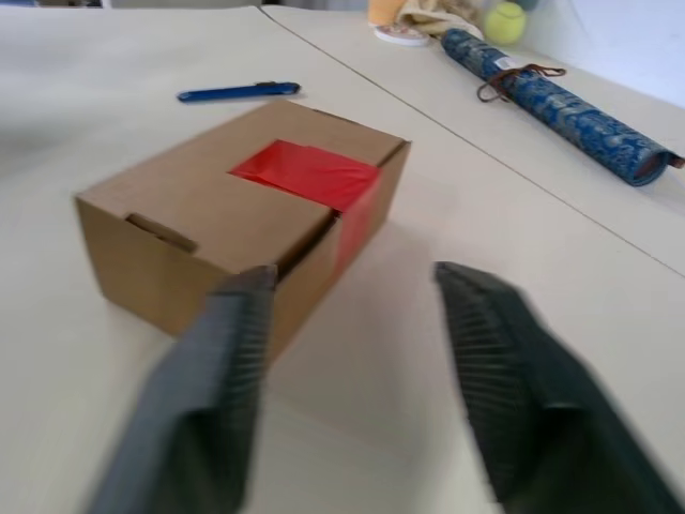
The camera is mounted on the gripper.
The range from the camera to the point at (351, 211) is 186 mm.
Measured from the camera, the point at (550, 138) is 412 mm away.
From the look of it, the point at (365, 285) is 219 mm from the camera.
Seen from the camera, the point at (221, 138) lies at a depth of 214 mm.
